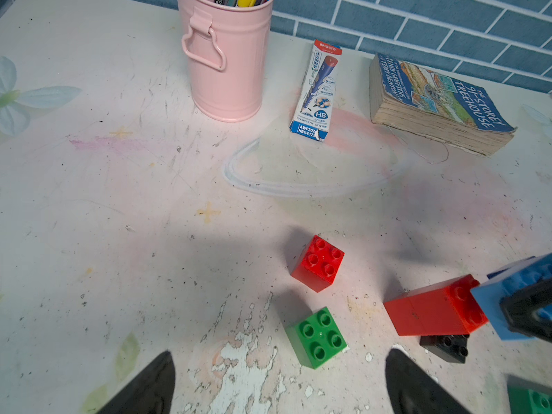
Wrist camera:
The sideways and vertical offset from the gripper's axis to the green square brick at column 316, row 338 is 0.028 m right and 0.069 m down.
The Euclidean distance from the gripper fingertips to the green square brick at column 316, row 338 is 0.096 m.
